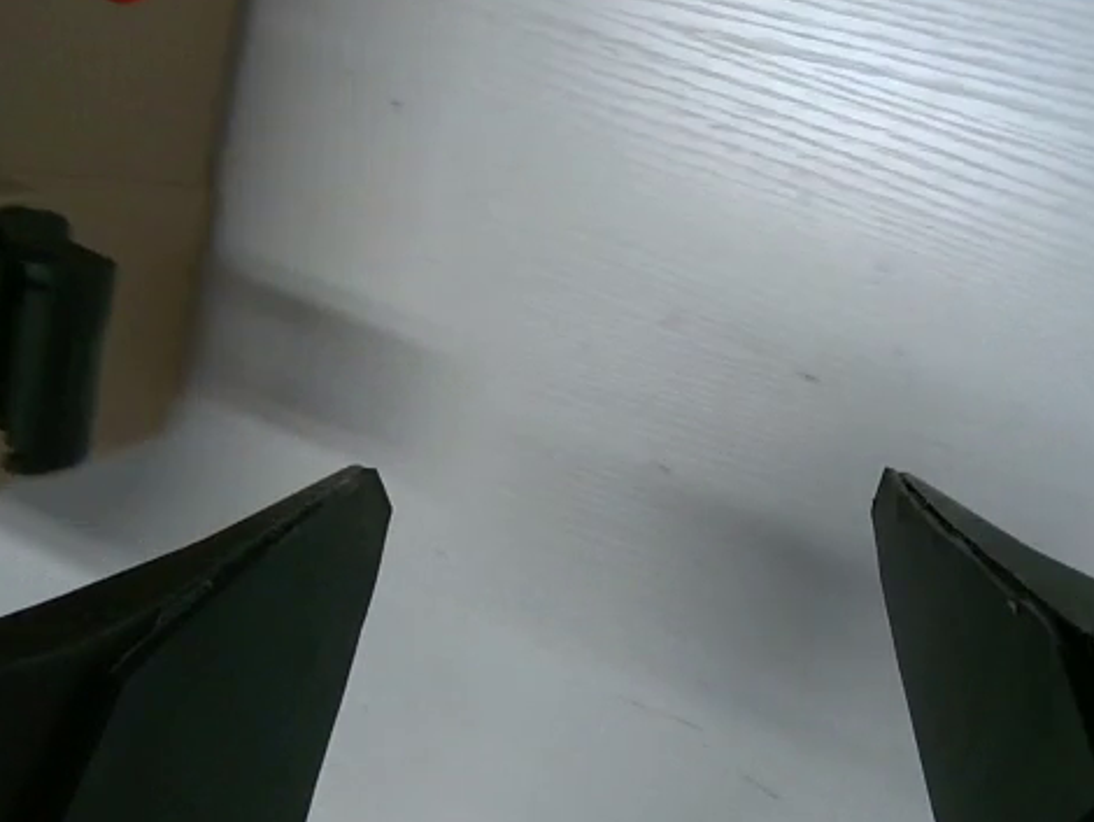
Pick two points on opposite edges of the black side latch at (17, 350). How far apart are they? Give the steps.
Real size ~ 6.6 cm
Edges: (17, 208), (17, 473)
Size in the image = 473 - 208 = 265 px
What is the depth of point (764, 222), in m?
0.31
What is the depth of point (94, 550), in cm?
39.5
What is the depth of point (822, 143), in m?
0.30
